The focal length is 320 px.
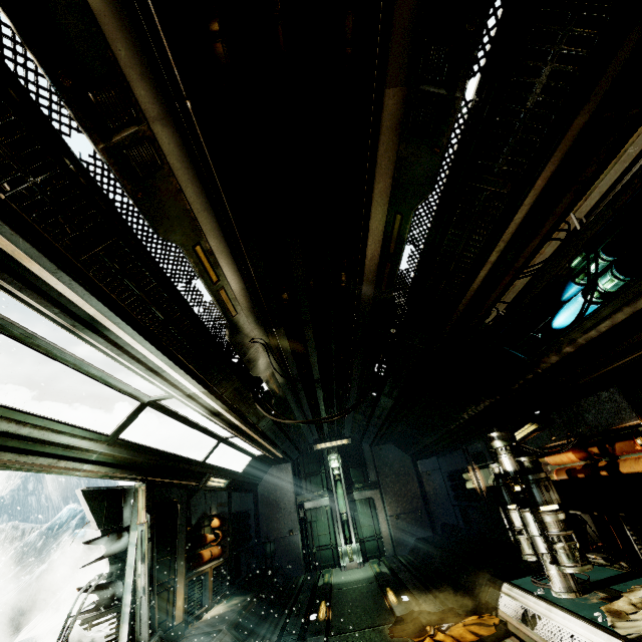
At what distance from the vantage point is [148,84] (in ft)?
6.68

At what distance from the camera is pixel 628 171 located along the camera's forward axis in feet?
10.6

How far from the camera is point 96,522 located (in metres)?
5.62

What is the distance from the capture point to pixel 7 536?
65.5 ft

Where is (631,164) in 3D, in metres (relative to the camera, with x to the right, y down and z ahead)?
(3.07, -1.55, 3.17)

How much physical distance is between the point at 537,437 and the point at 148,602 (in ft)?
26.5

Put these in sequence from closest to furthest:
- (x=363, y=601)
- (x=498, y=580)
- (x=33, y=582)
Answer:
(x=498, y=580), (x=363, y=601), (x=33, y=582)

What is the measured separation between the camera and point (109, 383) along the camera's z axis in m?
4.16

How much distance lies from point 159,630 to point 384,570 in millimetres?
8148

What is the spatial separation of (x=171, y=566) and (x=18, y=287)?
257 inches

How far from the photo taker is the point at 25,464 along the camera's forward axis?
372cm

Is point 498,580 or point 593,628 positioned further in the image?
point 498,580

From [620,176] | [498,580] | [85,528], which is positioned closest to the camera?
[620,176]

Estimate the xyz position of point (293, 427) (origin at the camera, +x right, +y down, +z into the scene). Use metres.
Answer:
(-0.91, 3.53, 10.61)

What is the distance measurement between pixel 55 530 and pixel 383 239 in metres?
24.2

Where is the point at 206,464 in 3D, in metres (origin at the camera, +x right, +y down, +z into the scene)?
(-2.90, 3.63, 8.10)

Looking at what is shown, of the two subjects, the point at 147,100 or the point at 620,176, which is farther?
the point at 620,176

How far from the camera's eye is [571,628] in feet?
13.5

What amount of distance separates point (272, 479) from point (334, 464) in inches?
112

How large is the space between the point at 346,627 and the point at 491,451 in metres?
5.76

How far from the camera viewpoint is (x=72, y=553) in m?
15.5

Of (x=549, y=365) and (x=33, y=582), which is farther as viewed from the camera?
(x=33, y=582)

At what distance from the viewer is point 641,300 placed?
3238mm
